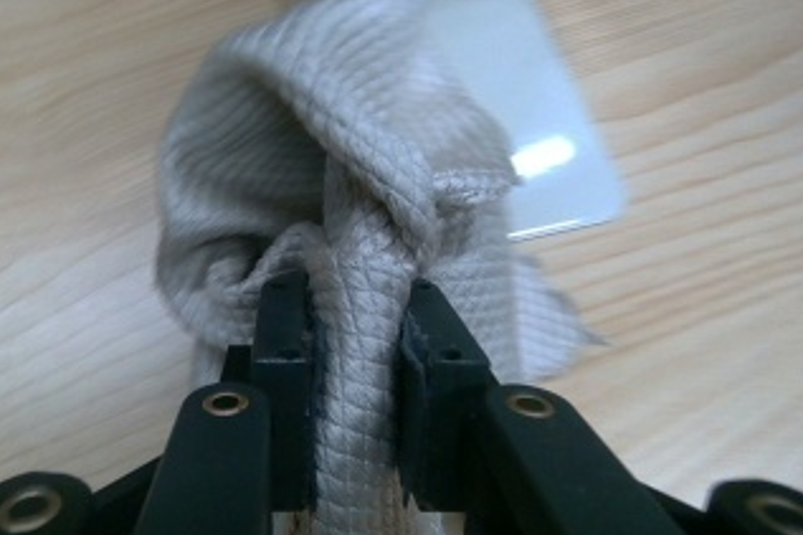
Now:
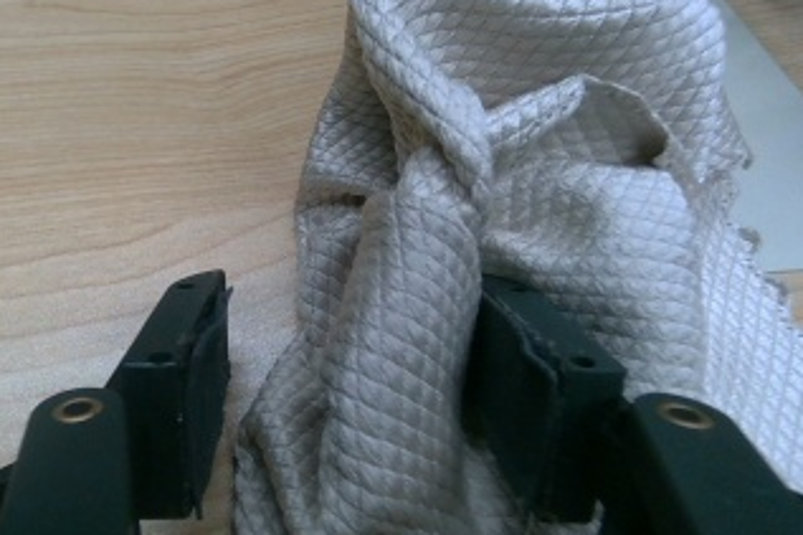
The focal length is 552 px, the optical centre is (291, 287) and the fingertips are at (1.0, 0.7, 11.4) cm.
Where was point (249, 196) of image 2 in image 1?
[76, 228]
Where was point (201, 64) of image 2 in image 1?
[25, 94]
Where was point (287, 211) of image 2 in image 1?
[112, 240]
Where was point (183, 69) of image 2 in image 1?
[8, 102]
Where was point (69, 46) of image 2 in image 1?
out of view
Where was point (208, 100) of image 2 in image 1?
[34, 132]
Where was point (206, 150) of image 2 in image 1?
[35, 187]
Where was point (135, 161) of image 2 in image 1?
out of view
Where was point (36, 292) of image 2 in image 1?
out of view
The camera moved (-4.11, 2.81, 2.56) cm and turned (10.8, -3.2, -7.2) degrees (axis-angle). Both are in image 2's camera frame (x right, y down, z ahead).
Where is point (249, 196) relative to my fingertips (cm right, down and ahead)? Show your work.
In image 1: (76, 228)
Lens distortion: small
Corrected for the turn = (76, 228) rotated by (-10.8, 3.2, 7.2) degrees = (114, 308)
Shift in x = 114 − 249 = -135 px
Pixels from centre = 114 − 291 = -177 px
Depth = (focal length × move right − pixels from centre × move ahead) ÷ shift = (552 × (-4.11) − (-177) × 2.56) ÷ (-135) = (-2268.72 − (-453.12)) ÷ (-135) = -1815.6 ÷ (-135) = 13.4 cm
Right of the camera = (x − centre x) × depth ÷ focal length = (249 − 291) × 13.4 ÷ 552 = -1.0 cm
Down from the camera = (y − centre y) × depth ÷ focal length = (196 − 287) × 13.4 ÷ 552 = -2.2 cm
Offset = (right, down, depth) − fingertips = (-1.0, -2.2, 13.4) − (1.0, 0.7, 11.4) = (-2.0, -2.9, 2.0) cm
Between the fingers? no
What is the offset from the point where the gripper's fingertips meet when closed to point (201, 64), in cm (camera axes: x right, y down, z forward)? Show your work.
In image 1: (25, 94)
Lens distortion: small
Corrected for the turn = (25, 94) rotated by (-10.8, 3.2, 7.2) degrees = (92, 180)
Shift in y = 180 − 64 = 116 px
Pixels from centre = 180 − 287 = -107 px
Depth = (focal length × move down − pixels from centre × move ahead) ÷ shift = (552 × 2.81 − (-107) × 2.56) ÷ 116 = (1551.12 − (-273.92)) ÷ 116 = 1825.04 ÷ 116 = 15.7 cm
Right of the camera = (x − centre x) × depth ÷ focal length = (201 − 291) × 15.7 ÷ 552 = -2.6 cm
Down from the camera = (y − centre y) × depth ÷ focal length = (64 − 287) × 15.7 ÷ 552 = -6.3 cm
Offset = (right, down, depth) − fingertips = (-2.6, -6.3, 15.7) − (1.0, 0.7, 11.4) = (-3.6, -7.0, 4.3) cm
Between the fingers? no
